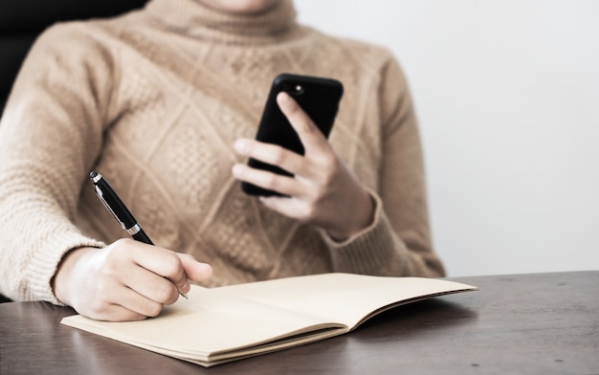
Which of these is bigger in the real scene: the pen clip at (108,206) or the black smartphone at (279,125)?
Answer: The black smartphone.
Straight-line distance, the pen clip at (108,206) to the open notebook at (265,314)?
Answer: ~16.6 cm.
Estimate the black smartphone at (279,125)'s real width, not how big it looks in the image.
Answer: ~7.8 cm.
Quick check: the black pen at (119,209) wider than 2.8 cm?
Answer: No.
